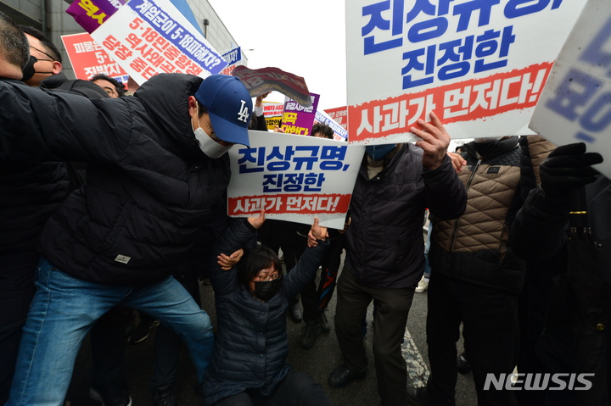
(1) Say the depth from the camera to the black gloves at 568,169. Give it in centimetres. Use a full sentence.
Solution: In camera coordinates, the black gloves at 568,169 has a depth of 85.4 centimetres.
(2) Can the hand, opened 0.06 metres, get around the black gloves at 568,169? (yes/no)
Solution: No
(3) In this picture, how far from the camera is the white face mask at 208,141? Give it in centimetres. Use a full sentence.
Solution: The white face mask at 208,141 is at a depth of 116.1 centimetres.
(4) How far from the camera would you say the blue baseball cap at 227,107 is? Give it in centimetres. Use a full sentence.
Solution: The blue baseball cap at 227,107 lies at roughly 114.1 centimetres from the camera.
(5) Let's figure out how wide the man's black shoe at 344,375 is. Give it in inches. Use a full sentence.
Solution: Edge to edge, the man's black shoe at 344,375 spans 4.2 inches.
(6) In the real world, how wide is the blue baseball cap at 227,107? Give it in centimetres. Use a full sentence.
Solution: Width-wise, the blue baseball cap at 227,107 comes in at 15.5 centimetres.
